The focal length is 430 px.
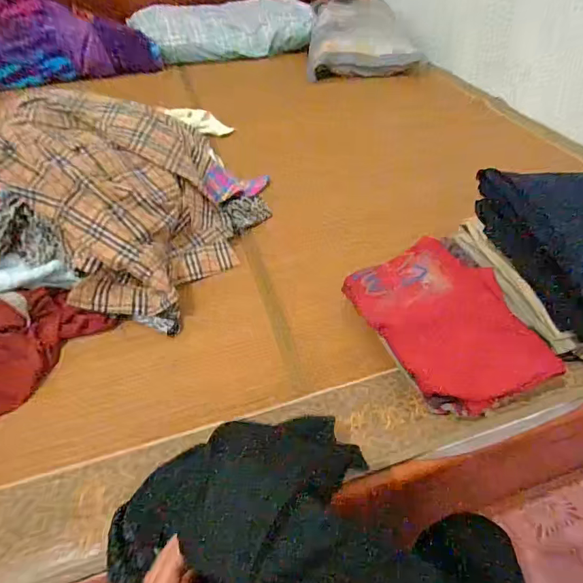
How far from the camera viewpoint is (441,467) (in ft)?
1.74

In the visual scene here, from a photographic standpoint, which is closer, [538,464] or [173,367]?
[173,367]

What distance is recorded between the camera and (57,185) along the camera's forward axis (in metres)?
0.70

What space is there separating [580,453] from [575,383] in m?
0.44

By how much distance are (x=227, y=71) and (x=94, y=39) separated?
0.43 m

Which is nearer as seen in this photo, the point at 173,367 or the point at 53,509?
the point at 53,509

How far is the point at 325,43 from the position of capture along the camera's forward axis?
1.55 meters

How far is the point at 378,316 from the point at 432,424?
17.4 centimetres

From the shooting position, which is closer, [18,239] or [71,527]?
[71,527]

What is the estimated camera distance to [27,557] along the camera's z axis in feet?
1.59

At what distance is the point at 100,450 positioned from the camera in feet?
1.97

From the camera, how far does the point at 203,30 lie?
1.68m

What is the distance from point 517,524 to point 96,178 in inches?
41.92

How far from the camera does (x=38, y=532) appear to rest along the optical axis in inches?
19.54

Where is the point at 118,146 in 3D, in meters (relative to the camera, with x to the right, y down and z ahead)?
(-0.287, -0.237, 0.776)

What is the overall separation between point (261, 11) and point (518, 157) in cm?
111.8

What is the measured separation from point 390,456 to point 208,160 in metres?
0.70

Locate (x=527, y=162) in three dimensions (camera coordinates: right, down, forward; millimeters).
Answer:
(634, -336, 1122)

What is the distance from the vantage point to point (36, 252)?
733 millimetres

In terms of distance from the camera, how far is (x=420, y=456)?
0.54 meters

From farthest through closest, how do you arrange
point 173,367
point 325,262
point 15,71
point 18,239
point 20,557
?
point 15,71
point 325,262
point 18,239
point 173,367
point 20,557

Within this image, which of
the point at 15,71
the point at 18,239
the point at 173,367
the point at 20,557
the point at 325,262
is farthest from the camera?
the point at 15,71

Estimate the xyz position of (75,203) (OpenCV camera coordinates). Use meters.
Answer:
(-0.322, -0.127, 0.694)
